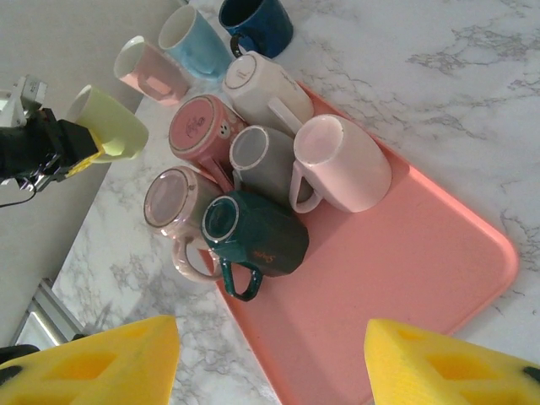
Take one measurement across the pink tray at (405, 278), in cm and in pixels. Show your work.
Real span ≈ 26.8 cm
Edge pixels: (265, 374), (455, 199)
Span in pixels = √((455 − 265)² + (374 − 199)²) = 258 px
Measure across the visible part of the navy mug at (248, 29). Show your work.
Real span ≈ 10.8 cm
Edge pixels: (224, 29), (293, 29)
Span in pixels = 293 − 224 = 69 px
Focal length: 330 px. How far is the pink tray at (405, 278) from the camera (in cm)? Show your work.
Depth = focal length × real span ÷ span in pixels = 330 × 26.8 ÷ 258 = 34.3 cm
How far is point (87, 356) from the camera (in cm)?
7.1
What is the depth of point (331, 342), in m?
0.342
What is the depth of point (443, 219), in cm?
32.2
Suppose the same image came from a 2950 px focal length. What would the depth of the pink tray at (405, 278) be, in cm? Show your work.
Depth = focal length × real span ÷ span in pixels = 2950 × 26.8 ÷ 258 = 306.4 cm
